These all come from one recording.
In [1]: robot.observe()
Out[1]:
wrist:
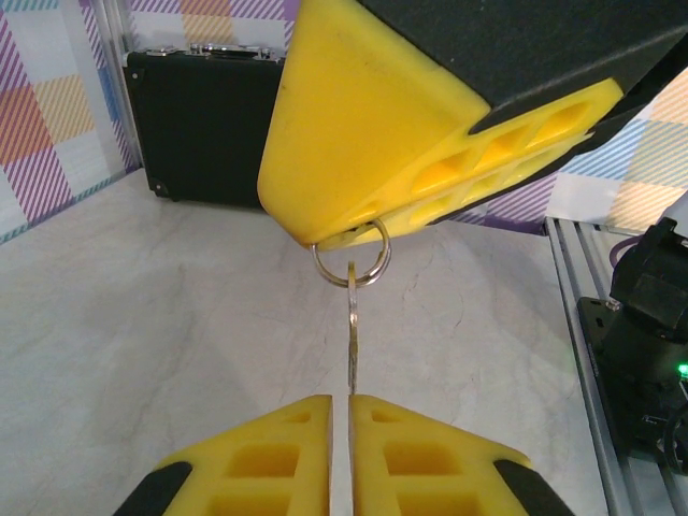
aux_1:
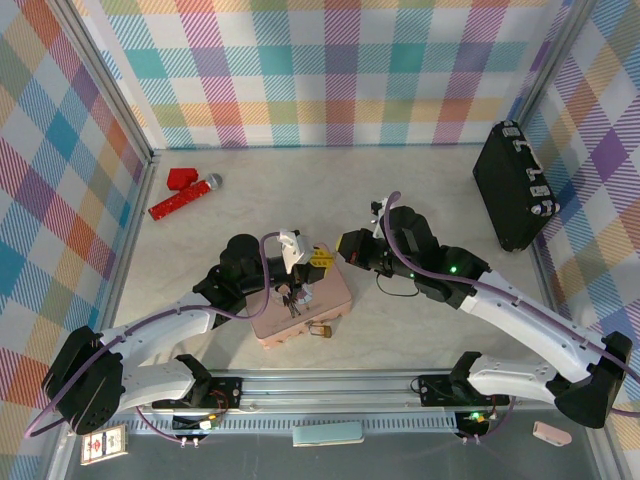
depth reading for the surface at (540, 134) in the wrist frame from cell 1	75 mm
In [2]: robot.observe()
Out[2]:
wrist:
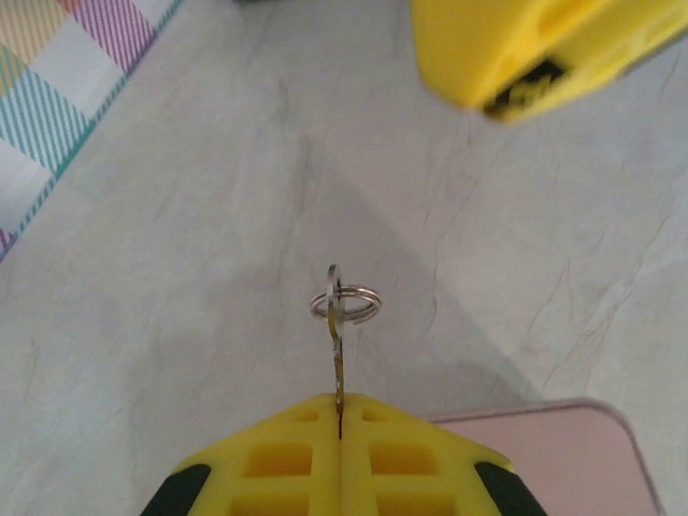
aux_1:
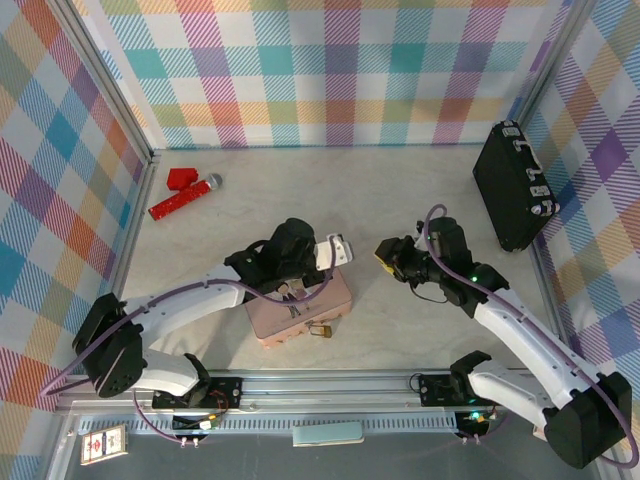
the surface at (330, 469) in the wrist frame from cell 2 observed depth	62 mm
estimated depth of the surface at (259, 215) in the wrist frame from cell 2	370 mm
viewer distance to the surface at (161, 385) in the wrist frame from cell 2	323 mm
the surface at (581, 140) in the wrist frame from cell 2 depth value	305 mm
